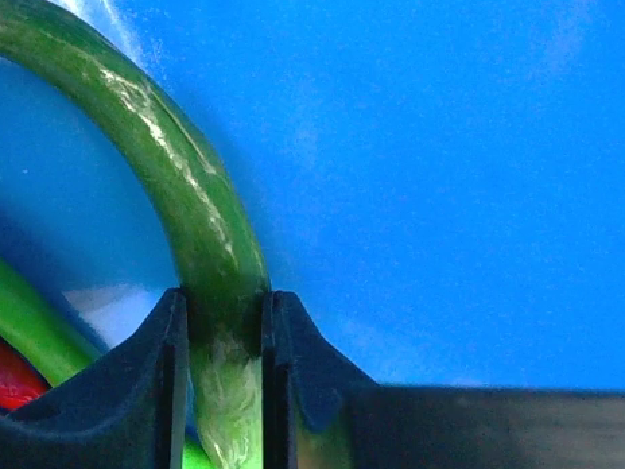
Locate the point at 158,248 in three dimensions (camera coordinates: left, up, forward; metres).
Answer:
(0.039, -0.004, 0.146)

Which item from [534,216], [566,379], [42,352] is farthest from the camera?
[566,379]

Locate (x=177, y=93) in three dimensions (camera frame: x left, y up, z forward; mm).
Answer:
(30, 31, 126)

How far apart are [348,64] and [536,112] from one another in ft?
0.194

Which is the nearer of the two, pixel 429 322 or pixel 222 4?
pixel 222 4

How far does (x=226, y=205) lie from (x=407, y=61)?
0.181ft

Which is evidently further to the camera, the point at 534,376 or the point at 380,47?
the point at 534,376

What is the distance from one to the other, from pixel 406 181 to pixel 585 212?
2.68 inches

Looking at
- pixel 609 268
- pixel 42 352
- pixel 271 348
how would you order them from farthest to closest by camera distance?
pixel 609 268, pixel 42 352, pixel 271 348

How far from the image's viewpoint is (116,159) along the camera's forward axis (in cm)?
13.1

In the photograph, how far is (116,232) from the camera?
0.454 ft

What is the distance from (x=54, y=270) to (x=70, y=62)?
0.176ft

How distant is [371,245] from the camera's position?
16.5 cm

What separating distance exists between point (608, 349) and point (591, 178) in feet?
0.252

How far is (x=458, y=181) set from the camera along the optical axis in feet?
0.538

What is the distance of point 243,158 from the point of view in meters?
0.140

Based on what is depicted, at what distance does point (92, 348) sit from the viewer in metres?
0.140

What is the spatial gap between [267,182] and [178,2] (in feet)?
0.155

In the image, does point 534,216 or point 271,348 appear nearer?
point 271,348

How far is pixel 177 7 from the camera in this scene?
0.118m

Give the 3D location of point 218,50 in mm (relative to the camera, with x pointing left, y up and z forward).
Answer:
(21, 40, 125)

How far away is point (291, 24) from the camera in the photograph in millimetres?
127

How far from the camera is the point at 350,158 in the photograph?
5.85 inches
